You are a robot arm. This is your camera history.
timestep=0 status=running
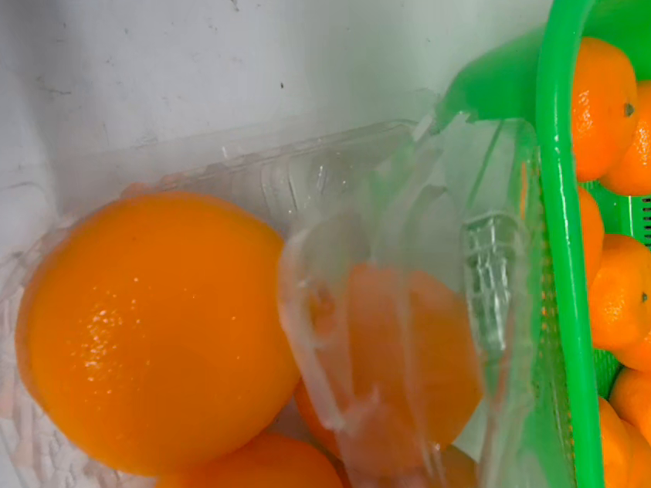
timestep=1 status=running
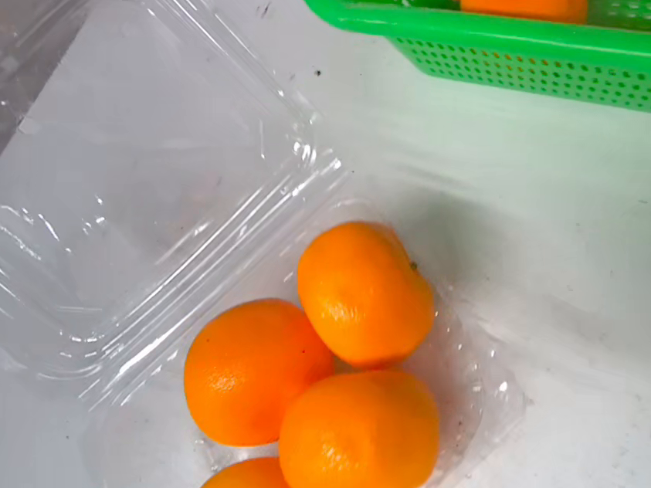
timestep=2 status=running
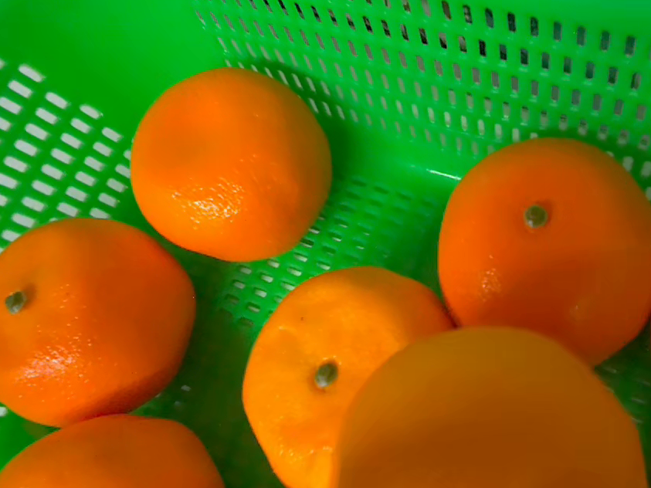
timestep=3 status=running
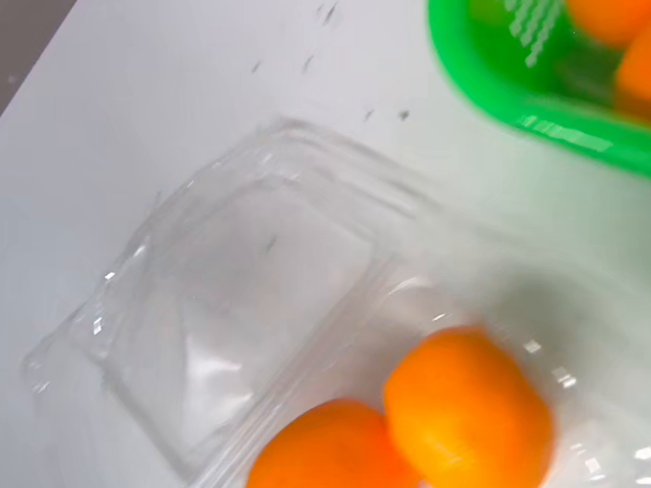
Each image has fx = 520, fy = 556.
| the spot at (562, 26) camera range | 26.8 centimetres |
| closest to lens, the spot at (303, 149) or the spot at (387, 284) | the spot at (387, 284) |
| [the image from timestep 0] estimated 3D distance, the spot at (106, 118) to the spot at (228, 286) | 7.3 centimetres |
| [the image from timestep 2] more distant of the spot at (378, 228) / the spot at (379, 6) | the spot at (378, 228) |
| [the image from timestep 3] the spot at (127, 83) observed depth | 44.8 centimetres |
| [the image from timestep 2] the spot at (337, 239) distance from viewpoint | 24.3 centimetres |
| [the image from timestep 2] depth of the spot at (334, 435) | 15.5 centimetres |
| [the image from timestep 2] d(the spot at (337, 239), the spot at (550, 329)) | 12.0 centimetres |
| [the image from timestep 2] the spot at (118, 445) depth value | 19.4 centimetres |
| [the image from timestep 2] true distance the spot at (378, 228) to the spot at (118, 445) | 11.9 centimetres |
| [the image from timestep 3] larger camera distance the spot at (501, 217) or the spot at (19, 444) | the spot at (19, 444) |
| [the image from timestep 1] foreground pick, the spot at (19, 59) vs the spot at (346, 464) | the spot at (346, 464) |
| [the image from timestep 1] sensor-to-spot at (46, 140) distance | 58.9 centimetres |
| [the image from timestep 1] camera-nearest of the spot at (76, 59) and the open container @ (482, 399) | the open container @ (482, 399) |
